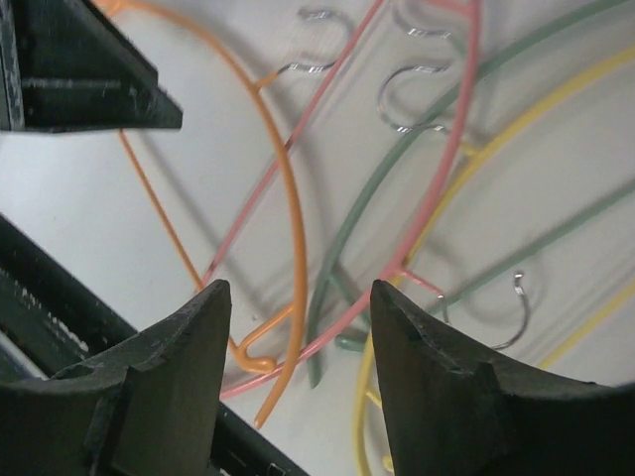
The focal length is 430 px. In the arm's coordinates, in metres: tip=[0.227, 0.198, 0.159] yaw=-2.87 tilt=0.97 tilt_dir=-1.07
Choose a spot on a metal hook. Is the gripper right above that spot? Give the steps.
Metal hook: pixel (346, 24)
Where the gripper would land: (372, 271)
Gap right in the image ≈ -0.017 m
Gap up in the image ≈ 0.178 m
Image right, in the arm's axes = (cos(yaw), sin(yaw)) = (cos(-2.87), sin(-2.87)) = (-0.963, -0.268)
Image up, in the arm's axes = (-sin(yaw), cos(yaw)) = (0.268, -0.963)
Move = gap right * image right + gap up * image up = -0.017 * (-0.963, -0.268) + 0.178 * (0.268, -0.963) = (0.064, -0.167) m
Goal = tip + move = (0.227, 0.198) + (0.064, -0.167) = (0.291, 0.031) m
Distance to move = sqrt(0.064^2 + (-0.167)^2) = 0.179 m
Lined up (within 0.02 m)? 0.179 >= 0.02, so no
